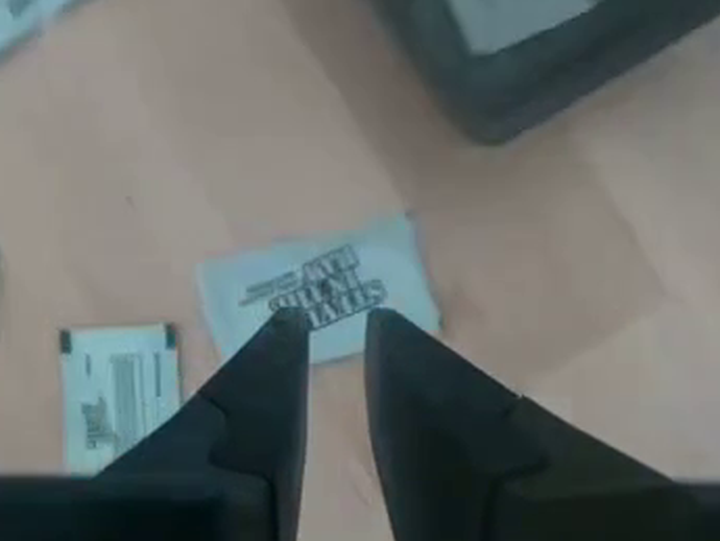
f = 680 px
Query: Which is at a greater distance from the camera, point column 30, row 7 or point column 416, row 356? Reply in plain English.
Result: That would be point column 30, row 7.
Query: Give me the range from the camera to point column 253, row 297. [mm] Reply in plain English.
Result: It's 191 millimetres away.
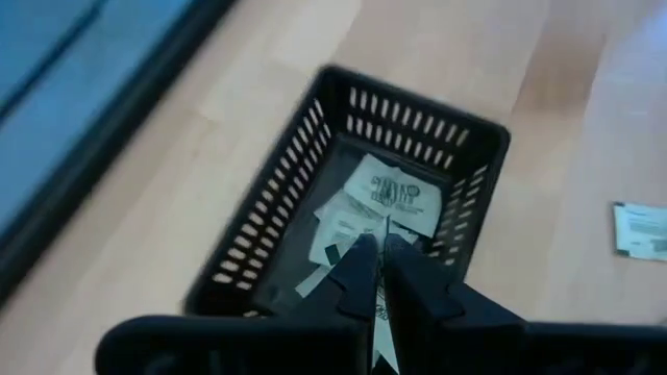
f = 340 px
Query: Give me the range from the camera to point column 41, row 293. [mm] Reply in plain English.
Result: It's 208 millimetres away.
